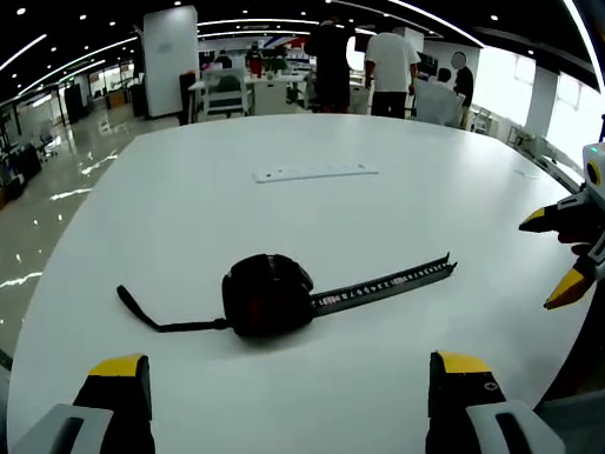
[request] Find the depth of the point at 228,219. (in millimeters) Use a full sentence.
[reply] The range from the camera to the point at 228,219 is 396 millimeters.
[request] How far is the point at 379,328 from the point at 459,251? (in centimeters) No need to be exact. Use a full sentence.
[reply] The Euclidean distance from the point at 379,328 to the point at 459,251 measures 22 centimeters.
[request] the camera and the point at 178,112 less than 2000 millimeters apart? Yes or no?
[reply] No
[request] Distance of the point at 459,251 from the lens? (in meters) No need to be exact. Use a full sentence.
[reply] Seen from the camera, the point at 459,251 lies at a depth of 0.36 meters.
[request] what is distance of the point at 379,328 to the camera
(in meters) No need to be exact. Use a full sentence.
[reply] Looking through the camera, the point at 379,328 is about 0.26 meters away.
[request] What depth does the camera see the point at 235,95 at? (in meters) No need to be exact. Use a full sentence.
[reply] Looking through the camera, the point at 235,95 is about 2.49 meters away.
